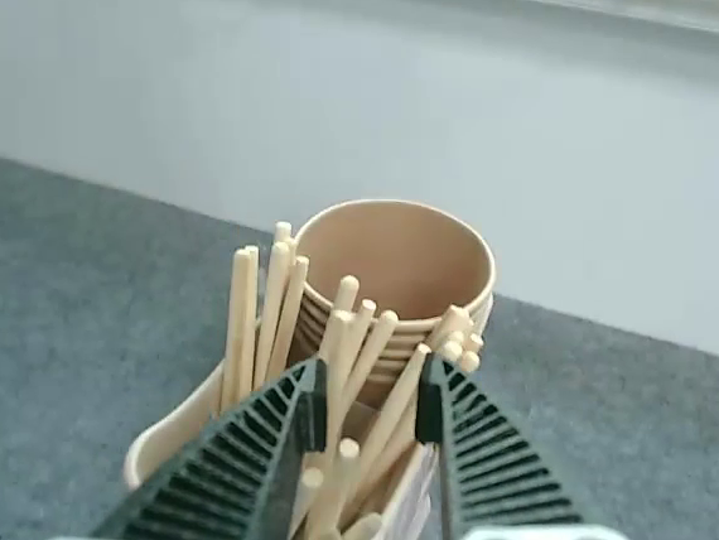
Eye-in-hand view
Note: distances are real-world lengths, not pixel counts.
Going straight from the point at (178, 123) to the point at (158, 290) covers 0.162 metres.
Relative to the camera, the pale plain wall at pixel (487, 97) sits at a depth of 0.404 metres.
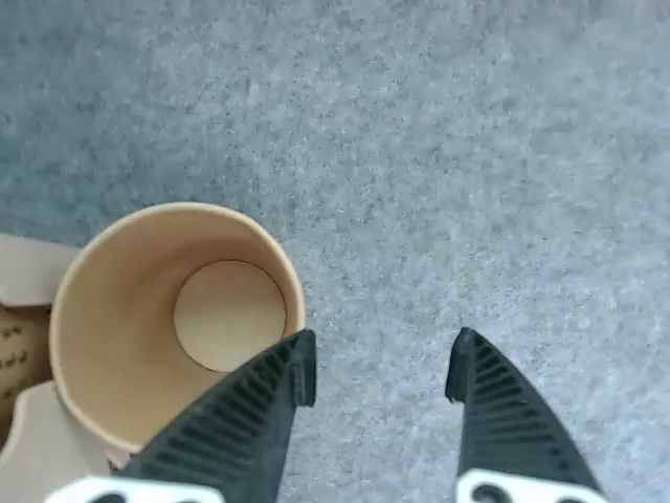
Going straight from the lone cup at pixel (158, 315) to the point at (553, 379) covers 0.186 metres.
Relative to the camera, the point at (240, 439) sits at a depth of 0.089 metres.
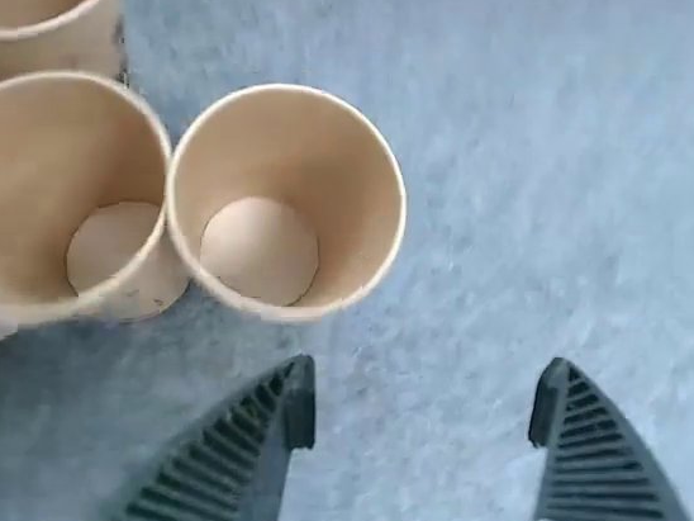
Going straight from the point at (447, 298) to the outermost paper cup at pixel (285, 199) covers 0.086 metres.
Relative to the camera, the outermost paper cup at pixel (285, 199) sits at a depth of 0.254 metres.
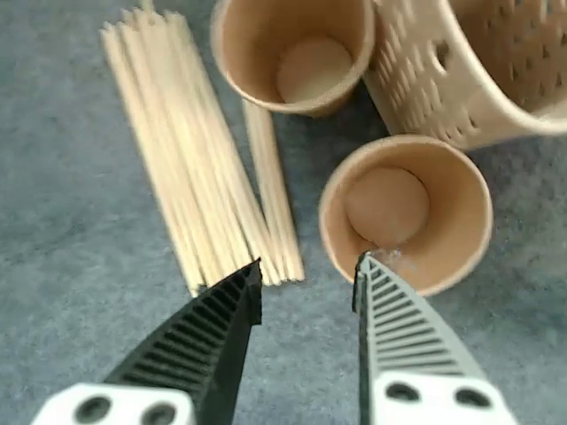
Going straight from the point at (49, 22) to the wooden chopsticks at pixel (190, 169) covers 0.154 metres.
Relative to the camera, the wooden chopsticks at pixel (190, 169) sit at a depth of 0.271 metres.
